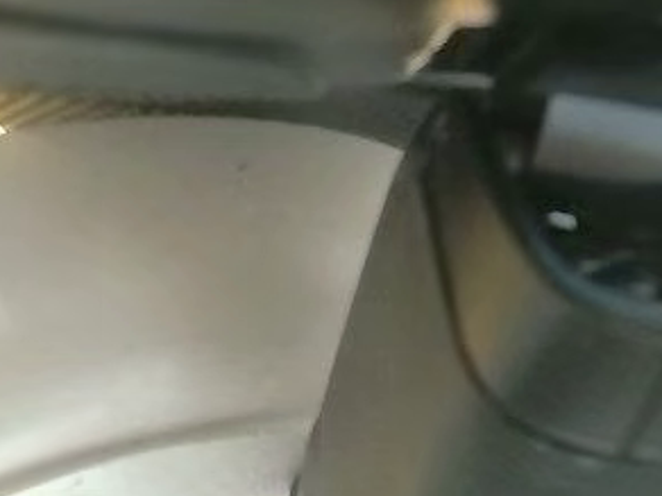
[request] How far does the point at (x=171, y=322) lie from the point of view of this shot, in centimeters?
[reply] 7.5
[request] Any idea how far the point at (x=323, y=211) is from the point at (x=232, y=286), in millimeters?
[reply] 13
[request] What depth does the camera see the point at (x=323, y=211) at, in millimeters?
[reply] 79
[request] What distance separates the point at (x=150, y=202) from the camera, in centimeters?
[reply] 7.5
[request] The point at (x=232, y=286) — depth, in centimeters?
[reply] 7.7
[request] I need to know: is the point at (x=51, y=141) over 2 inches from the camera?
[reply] yes
